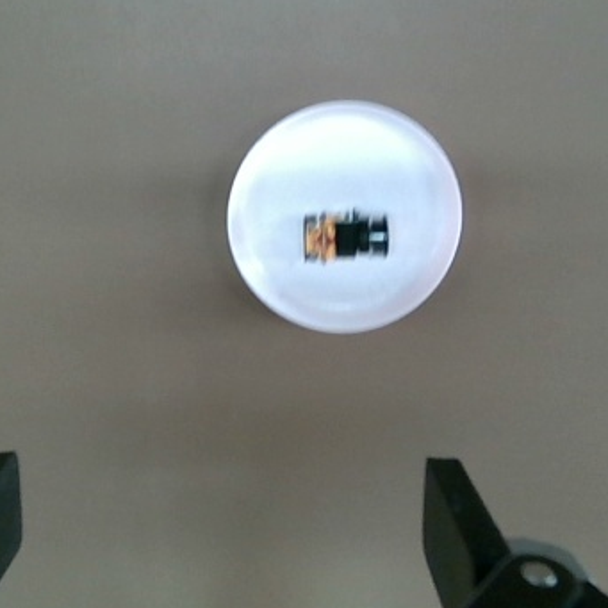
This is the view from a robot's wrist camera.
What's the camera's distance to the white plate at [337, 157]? 55.1 cm
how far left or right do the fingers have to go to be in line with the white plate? right by 6.6 cm
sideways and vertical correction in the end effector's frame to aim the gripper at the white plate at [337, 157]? right by 6.6 cm; up by 6.7 cm
